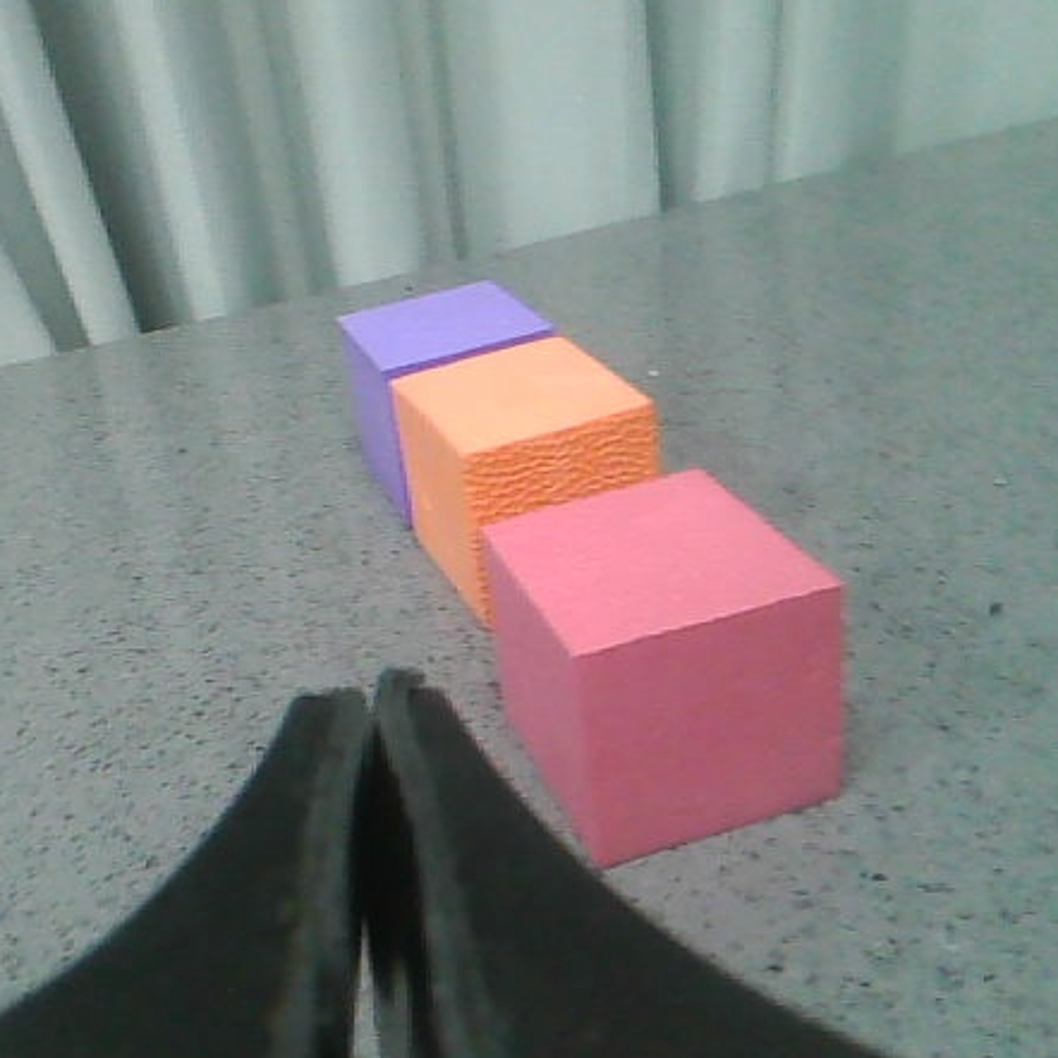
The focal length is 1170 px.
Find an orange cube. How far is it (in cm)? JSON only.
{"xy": [530, 427], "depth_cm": 32.6}
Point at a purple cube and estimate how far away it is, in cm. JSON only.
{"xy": [400, 338], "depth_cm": 40.4}
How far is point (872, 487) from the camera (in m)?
0.38
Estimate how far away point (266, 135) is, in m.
0.65
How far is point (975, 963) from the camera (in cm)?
22.7
